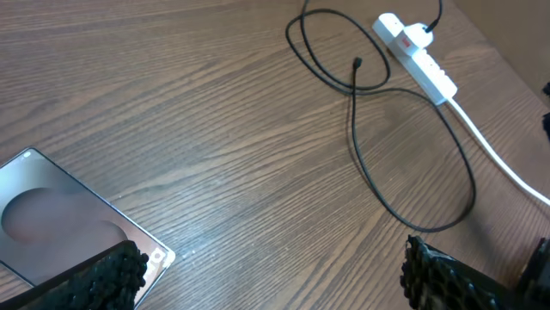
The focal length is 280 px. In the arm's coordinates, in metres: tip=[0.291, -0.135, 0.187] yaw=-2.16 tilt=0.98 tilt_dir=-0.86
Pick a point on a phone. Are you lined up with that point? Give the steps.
Phone: pixel (62, 224)
Going straight down, the gripper lands at: (196, 281)
Offset right in the picture ~ -0.119 m
Offset up in the picture ~ 0.041 m
Picture right, in the arm's axes = (cos(yaw), sin(yaw)) = (cos(-2.16), sin(-2.16)) = (-0.556, -0.831)
Picture up, in the arm's axes = (-sin(yaw), cos(yaw)) = (0.831, -0.556)
Move = offset right * picture right + offset up * picture up = -0.119 * (-0.556, -0.831) + 0.041 * (0.831, -0.556) = (0.100, 0.076) m
Goal = tip + move = (0.291, -0.135) + (0.100, 0.076) = (0.391, -0.059) m
Length of the move = sqrt(0.100**2 + 0.076**2) = 0.126 m
Lined up (within 0.02 m)? 0.126 >= 0.02, so no
